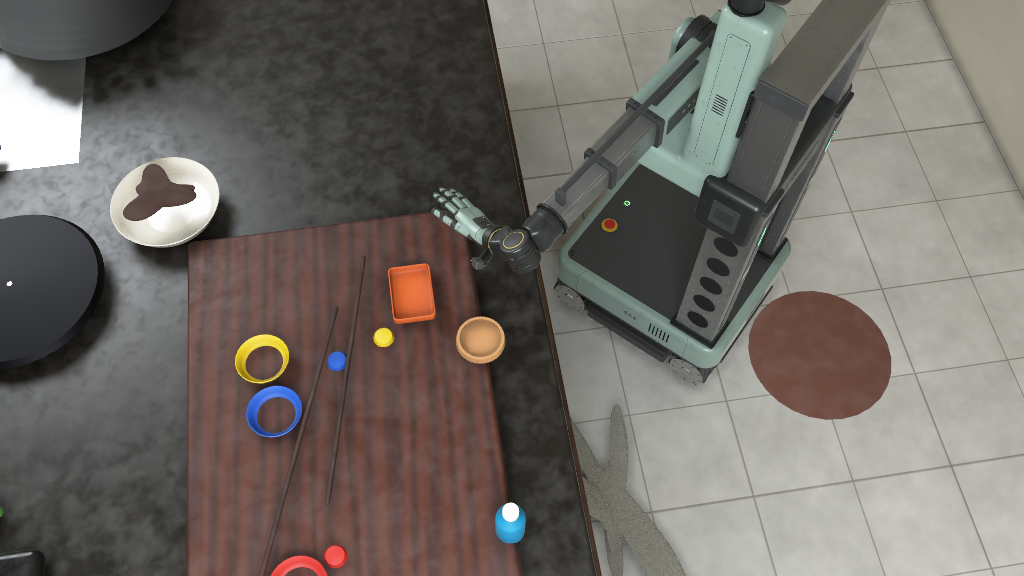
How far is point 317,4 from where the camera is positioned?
2.537 meters

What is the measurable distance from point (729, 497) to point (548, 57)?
1.736 metres

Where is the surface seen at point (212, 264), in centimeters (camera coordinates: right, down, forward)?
(-65.6, -5.1, 212.1)

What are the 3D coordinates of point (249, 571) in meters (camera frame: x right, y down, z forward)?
(-0.488, 0.527, 1.801)

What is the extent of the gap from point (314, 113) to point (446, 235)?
0.496m

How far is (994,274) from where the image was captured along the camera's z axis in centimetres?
315.5

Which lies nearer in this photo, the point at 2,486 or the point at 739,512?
the point at 2,486

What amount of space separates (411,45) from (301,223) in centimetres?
58.5

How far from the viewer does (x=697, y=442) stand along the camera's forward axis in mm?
2865

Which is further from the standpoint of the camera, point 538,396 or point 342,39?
point 342,39

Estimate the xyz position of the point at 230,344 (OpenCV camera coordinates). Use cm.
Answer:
(-58.9, 11.8, 202.7)

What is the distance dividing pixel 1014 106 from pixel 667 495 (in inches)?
71.55

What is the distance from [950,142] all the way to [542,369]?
2.139 meters

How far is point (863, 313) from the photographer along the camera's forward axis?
76.78 inches

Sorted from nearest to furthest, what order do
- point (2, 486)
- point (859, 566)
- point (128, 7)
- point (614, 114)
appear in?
1. point (2, 486)
2. point (128, 7)
3. point (859, 566)
4. point (614, 114)

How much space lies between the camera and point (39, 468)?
192.0 centimetres

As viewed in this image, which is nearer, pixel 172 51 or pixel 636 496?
pixel 172 51

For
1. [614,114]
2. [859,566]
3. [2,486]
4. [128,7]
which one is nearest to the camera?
[2,486]

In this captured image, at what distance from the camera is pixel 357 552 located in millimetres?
1820

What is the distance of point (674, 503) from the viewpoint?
9.103 feet

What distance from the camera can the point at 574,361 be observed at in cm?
298.9

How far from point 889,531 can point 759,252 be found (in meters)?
0.872

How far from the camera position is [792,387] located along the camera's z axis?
1870 millimetres
